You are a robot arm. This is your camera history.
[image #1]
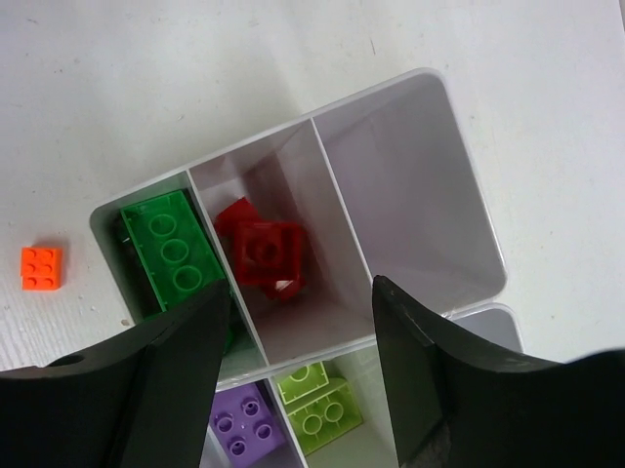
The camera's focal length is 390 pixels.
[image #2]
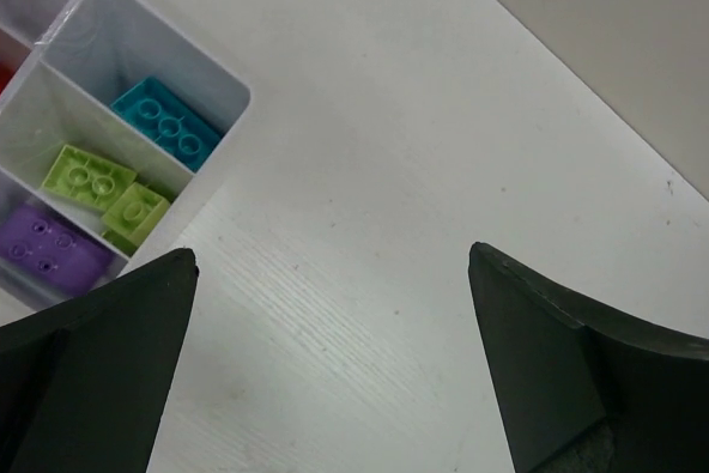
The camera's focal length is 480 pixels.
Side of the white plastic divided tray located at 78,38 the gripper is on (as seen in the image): right
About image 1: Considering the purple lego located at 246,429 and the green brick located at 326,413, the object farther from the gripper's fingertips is the green brick.
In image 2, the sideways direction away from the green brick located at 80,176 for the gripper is right.
